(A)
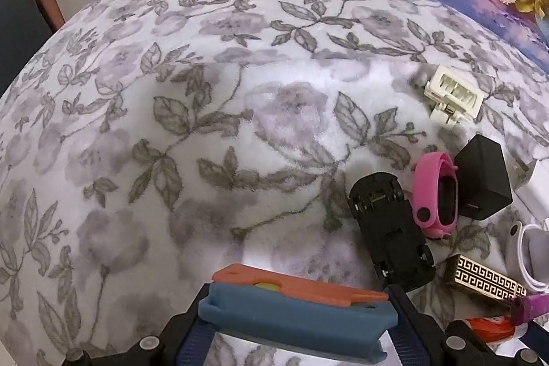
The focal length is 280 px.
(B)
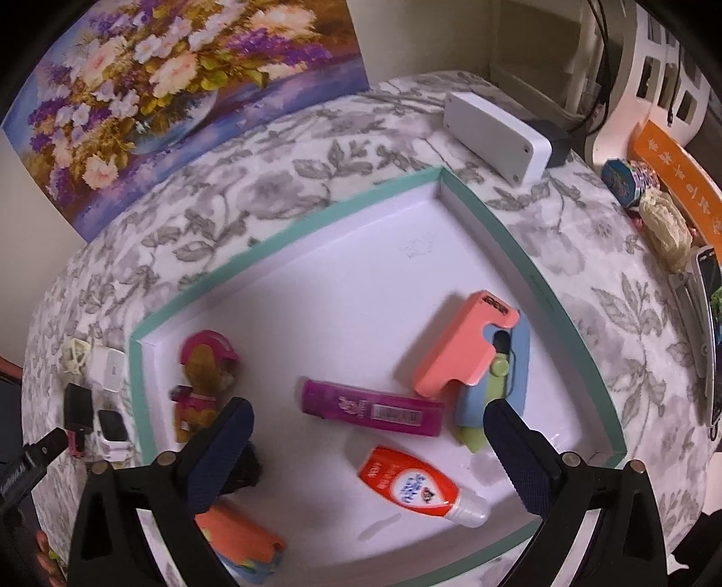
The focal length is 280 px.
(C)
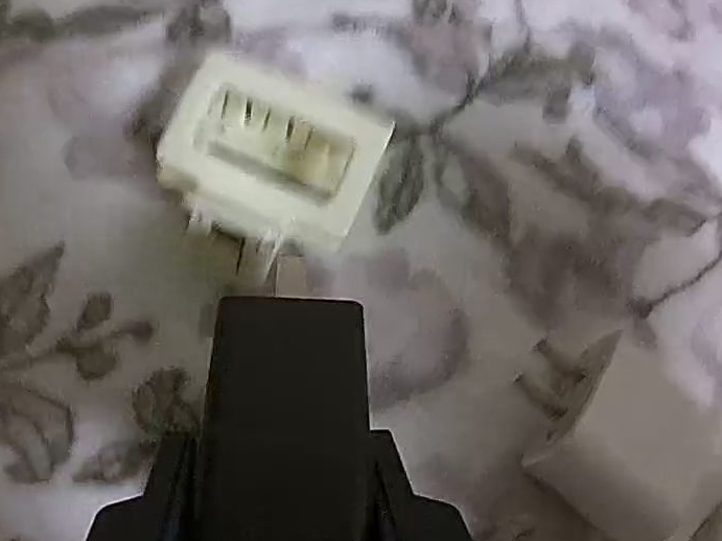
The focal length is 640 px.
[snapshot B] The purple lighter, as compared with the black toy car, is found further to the right in the image.
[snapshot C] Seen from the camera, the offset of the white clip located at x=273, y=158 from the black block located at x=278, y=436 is 0 centimetres left, 5 centimetres up and 5 centimetres forward.
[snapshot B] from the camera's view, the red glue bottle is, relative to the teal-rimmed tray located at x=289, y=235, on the right.
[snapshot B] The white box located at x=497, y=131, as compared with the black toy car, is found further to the right in the image.
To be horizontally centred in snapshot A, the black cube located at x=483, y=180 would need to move left.
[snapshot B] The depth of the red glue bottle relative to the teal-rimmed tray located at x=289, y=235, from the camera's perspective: closer.
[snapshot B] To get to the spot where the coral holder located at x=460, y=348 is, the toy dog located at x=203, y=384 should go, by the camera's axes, 15 centimetres right, 2 centimetres up and 1 centimetre back.
